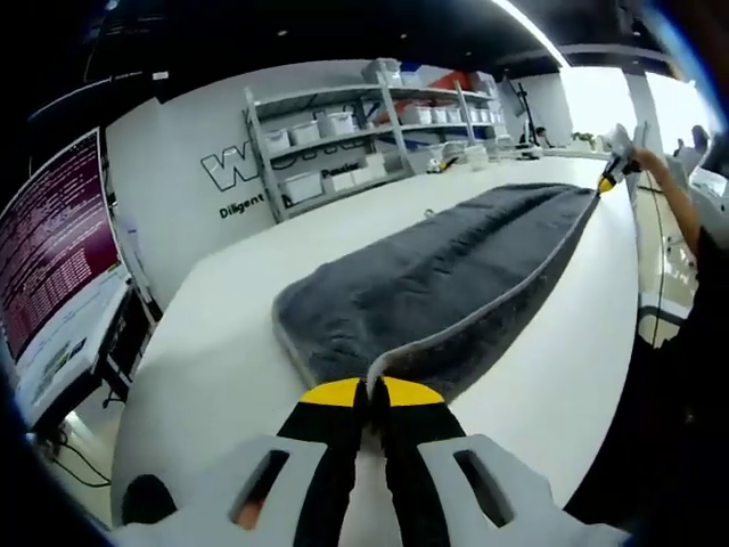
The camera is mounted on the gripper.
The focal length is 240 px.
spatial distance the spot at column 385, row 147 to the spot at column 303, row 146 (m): 1.47
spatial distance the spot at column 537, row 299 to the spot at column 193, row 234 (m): 2.83
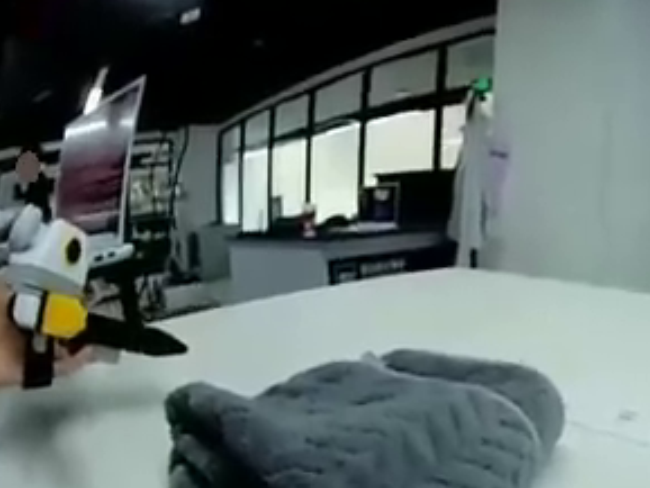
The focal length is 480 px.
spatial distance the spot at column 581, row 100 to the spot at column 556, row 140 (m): 0.29
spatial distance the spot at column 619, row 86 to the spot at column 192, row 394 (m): 2.75
